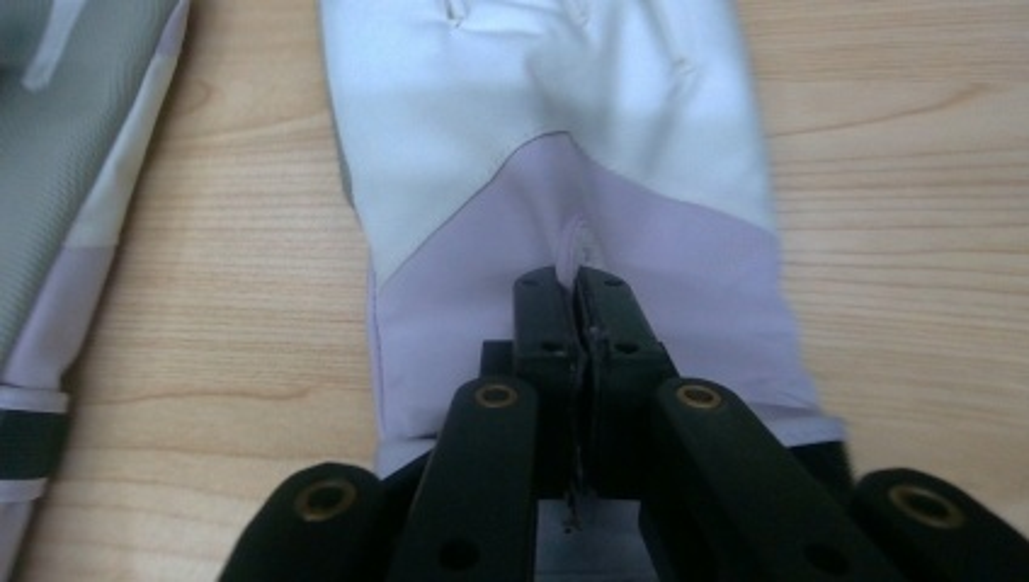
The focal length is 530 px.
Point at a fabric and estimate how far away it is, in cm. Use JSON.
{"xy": [547, 124], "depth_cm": 14.2}
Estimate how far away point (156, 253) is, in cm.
15.6
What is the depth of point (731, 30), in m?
0.15
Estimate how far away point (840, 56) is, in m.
0.16
